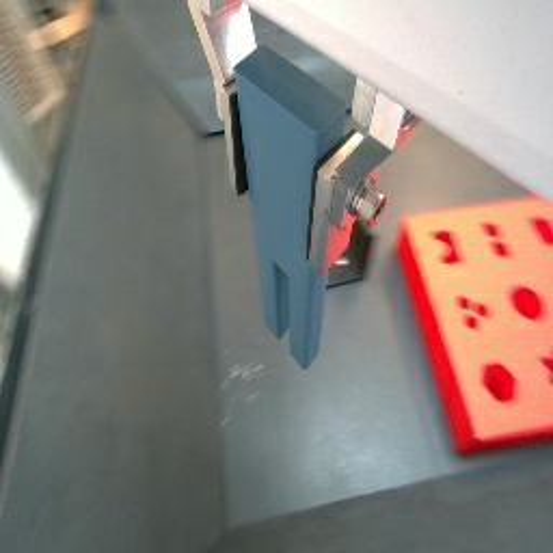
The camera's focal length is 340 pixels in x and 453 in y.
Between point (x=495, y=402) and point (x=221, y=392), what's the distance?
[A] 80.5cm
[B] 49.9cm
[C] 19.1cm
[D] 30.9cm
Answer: D
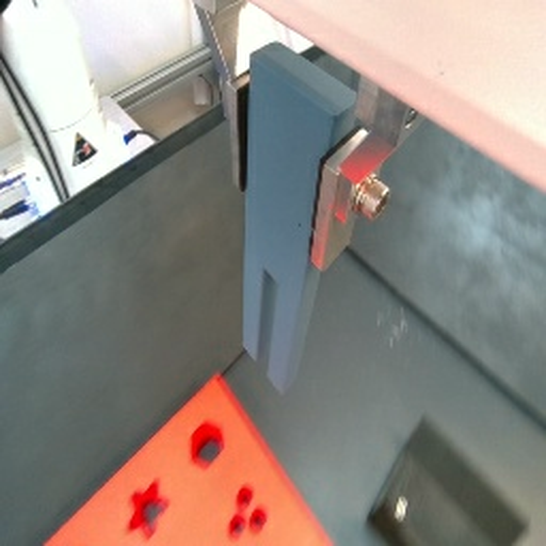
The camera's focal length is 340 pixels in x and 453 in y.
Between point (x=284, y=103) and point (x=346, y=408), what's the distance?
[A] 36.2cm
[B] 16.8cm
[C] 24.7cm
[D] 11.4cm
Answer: A
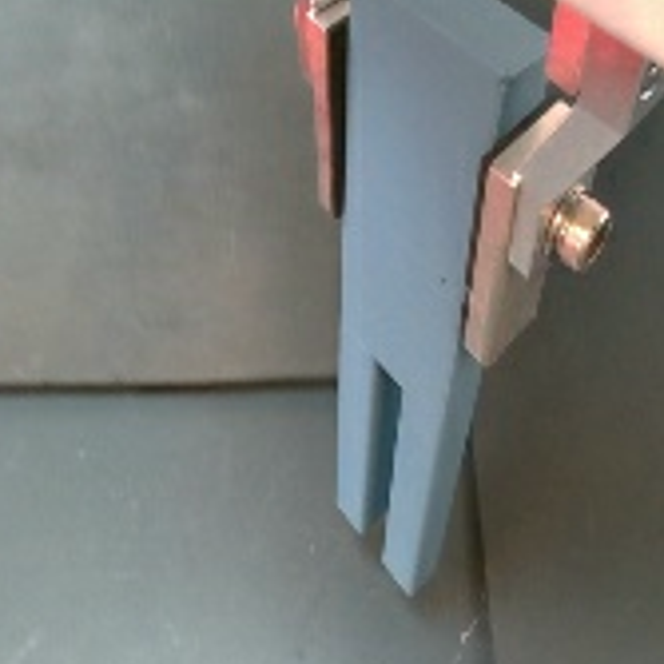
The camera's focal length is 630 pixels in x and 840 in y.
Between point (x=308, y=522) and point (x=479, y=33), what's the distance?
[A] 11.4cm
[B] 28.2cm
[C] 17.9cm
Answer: C
